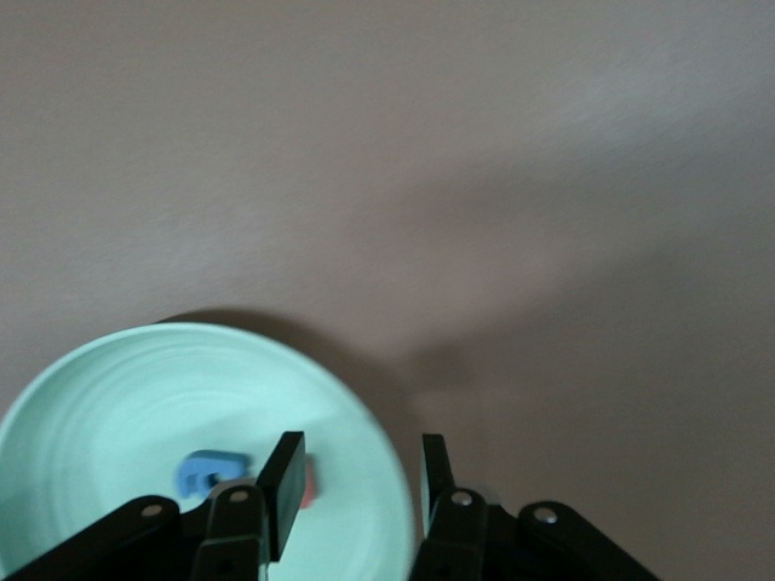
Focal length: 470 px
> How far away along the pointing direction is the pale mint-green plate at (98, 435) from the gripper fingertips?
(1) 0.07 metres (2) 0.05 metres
1
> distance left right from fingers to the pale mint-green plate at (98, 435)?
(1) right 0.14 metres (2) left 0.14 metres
2
